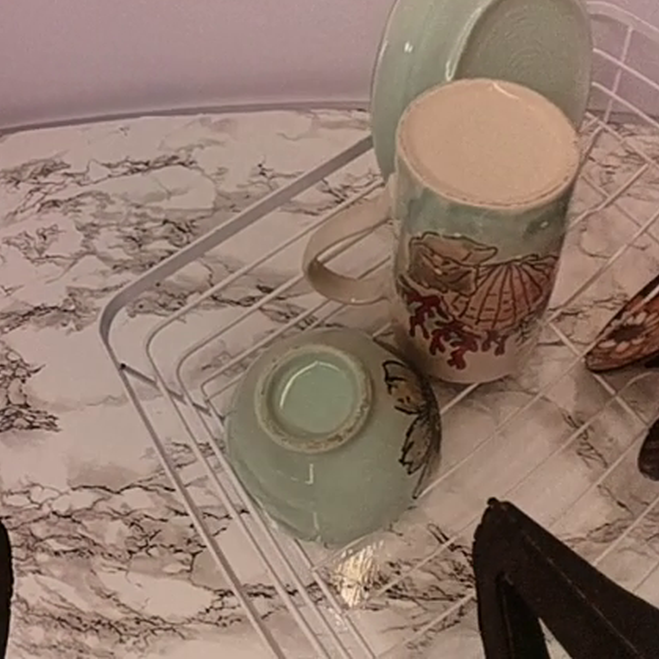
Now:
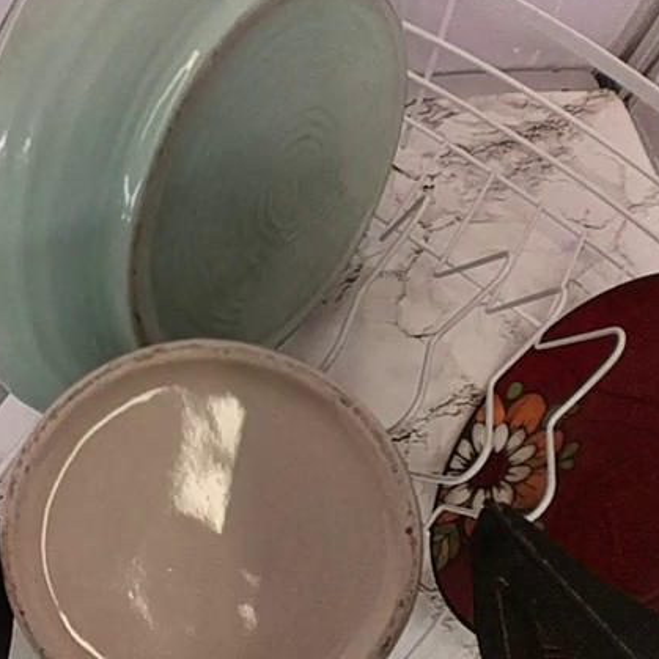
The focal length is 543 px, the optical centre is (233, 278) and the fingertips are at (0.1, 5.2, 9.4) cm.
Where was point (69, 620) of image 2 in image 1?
[428, 151]
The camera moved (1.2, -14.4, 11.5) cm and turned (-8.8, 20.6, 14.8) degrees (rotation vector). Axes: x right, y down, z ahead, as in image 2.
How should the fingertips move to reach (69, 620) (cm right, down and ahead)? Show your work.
In image 1: (428, 151)
Lens distortion: too large to triangulate
Depth ~ 7.8 cm
Right of the camera ~ -2.8 cm
Down from the camera ~ 5.9 cm
Offset = (right, down, depth) - fingertips = (-2.8, 5.9, 7.8) - (0.1, 5.2, 9.4) = (-2.9, 0.7, -1.6) cm
If I closed now, would that point be between the fingertips? maybe
